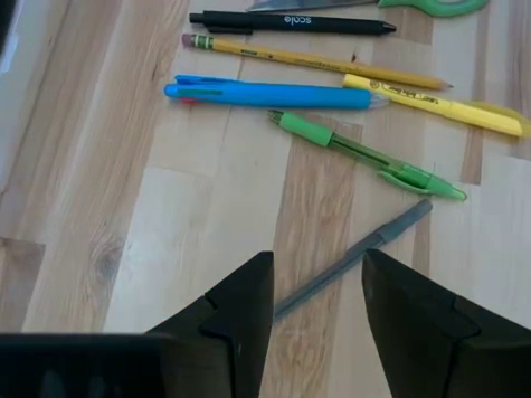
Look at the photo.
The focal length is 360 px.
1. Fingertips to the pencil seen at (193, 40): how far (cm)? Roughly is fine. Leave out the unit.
20
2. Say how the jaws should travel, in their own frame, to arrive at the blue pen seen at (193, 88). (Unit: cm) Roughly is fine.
7 to the left, 5 up and 14 forward
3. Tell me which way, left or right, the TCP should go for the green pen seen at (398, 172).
right
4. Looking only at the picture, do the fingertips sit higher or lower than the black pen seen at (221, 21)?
Lower.
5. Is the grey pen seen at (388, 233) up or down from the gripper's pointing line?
down
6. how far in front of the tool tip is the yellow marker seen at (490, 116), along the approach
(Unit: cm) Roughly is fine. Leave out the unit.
16
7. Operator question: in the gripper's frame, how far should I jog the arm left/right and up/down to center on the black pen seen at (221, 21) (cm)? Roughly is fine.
6 to the left and 9 up
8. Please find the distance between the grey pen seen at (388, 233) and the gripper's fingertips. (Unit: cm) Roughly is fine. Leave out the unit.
14
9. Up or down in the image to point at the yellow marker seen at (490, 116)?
up
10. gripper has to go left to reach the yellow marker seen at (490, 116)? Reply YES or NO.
NO.
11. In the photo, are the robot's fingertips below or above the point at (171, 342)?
Above.
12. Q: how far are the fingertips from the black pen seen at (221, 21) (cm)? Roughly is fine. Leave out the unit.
21
